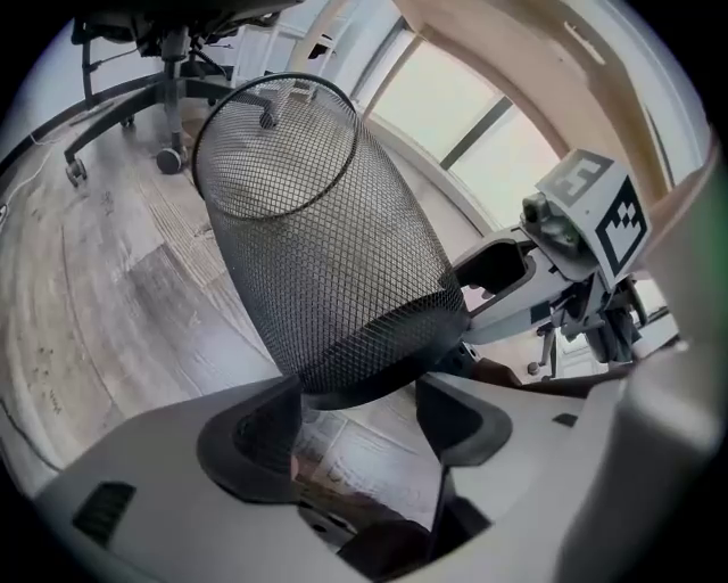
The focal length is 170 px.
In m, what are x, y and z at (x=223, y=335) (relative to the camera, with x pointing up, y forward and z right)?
(-0.058, 0.184, -0.176)

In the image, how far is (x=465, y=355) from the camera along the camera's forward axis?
26.3 cm

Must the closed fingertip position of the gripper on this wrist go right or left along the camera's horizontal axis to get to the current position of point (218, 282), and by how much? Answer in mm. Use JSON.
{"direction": "left", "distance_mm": 209}

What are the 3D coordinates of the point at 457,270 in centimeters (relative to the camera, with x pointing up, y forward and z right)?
(2.4, 18.2, 11.4)

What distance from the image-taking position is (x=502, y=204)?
1.001 meters

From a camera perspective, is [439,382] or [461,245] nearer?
[439,382]

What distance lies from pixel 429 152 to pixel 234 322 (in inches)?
60.76

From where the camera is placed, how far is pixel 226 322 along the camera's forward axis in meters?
0.191

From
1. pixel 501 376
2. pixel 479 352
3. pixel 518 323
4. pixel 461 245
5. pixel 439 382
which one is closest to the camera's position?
pixel 439 382

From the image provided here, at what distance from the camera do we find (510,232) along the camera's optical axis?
0.140m

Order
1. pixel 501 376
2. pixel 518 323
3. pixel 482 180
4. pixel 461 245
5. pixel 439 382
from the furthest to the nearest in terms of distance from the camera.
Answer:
pixel 482 180 → pixel 461 245 → pixel 501 376 → pixel 518 323 → pixel 439 382

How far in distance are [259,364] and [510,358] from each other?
31.56 inches

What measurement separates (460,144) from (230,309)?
5.005 feet

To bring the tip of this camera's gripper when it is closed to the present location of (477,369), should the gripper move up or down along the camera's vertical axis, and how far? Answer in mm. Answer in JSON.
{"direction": "down", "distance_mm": 79}

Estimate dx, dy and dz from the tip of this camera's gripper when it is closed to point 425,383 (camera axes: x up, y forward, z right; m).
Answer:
(0.009, -0.036, 0.024)

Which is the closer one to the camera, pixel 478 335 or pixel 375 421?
pixel 478 335

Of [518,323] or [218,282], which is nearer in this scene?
[518,323]

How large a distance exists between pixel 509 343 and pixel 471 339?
696 millimetres

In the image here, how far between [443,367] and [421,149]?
1.377 meters

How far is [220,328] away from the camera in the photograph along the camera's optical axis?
0.184 meters

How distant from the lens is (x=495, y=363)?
225mm

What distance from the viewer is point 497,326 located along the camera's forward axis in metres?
0.106

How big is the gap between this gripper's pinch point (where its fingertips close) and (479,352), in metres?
0.486

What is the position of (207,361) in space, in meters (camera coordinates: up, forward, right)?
(-0.088, 0.162, -0.189)

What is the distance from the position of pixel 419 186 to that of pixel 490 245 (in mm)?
786

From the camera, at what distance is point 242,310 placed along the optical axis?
207 mm

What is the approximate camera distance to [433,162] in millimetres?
937
